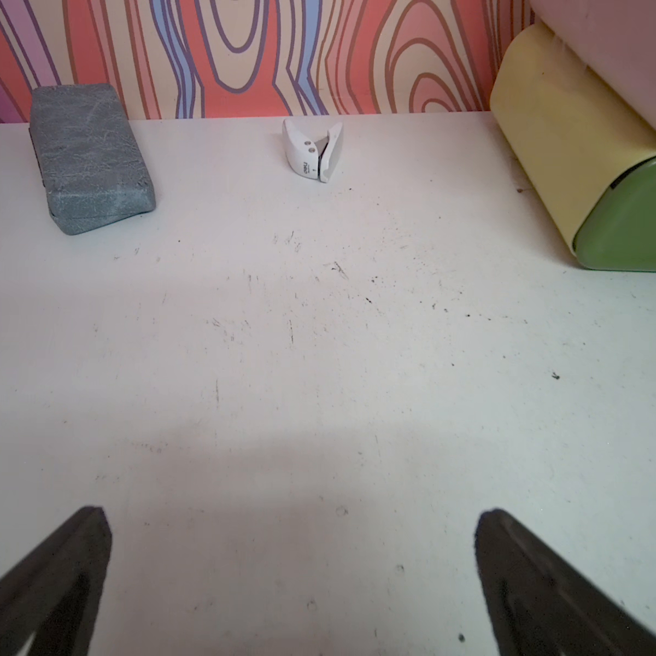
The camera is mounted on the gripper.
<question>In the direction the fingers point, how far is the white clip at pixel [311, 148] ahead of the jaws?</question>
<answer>25.4 cm</answer>
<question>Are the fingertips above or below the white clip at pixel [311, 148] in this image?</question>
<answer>below</answer>
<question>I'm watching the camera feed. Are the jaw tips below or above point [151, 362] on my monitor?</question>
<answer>below</answer>
